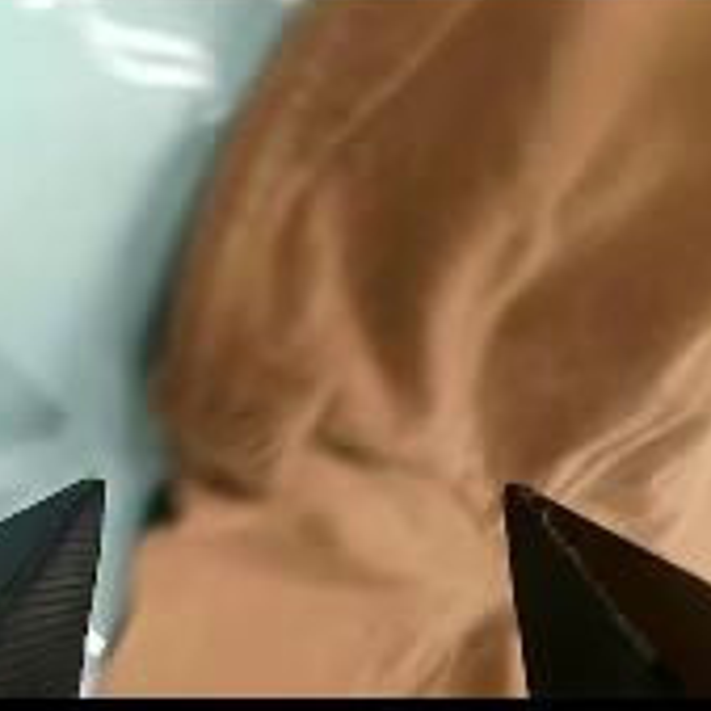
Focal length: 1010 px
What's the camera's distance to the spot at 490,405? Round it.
26 cm
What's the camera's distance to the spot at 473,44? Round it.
20 cm
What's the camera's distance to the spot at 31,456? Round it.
17 cm
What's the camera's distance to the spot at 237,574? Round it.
23 cm
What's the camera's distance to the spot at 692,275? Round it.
24 cm
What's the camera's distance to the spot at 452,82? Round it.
20 cm
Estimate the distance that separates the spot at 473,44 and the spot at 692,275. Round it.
8 cm
